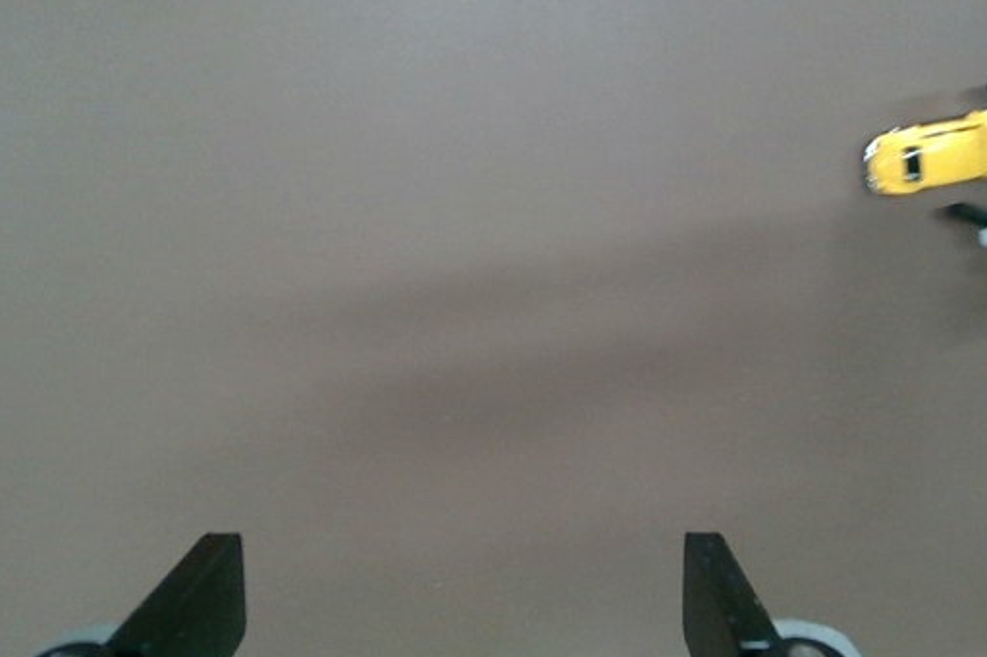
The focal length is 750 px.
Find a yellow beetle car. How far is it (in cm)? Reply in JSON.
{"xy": [972, 147], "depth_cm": 51.7}
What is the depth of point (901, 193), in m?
0.54
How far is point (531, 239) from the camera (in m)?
0.56
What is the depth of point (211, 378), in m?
0.58
